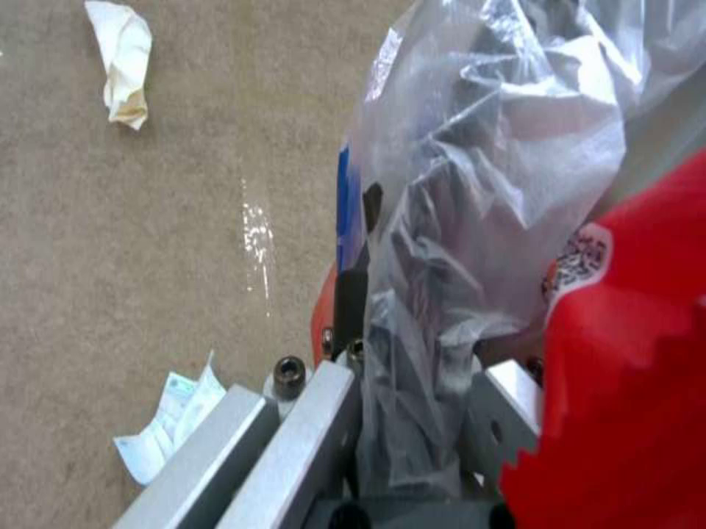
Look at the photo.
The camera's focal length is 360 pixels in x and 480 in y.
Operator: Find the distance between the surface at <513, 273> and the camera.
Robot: 3 in
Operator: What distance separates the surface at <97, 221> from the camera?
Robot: 18 in
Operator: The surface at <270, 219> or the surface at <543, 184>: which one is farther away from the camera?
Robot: the surface at <270, 219>
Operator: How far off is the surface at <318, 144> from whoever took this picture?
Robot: 26 in
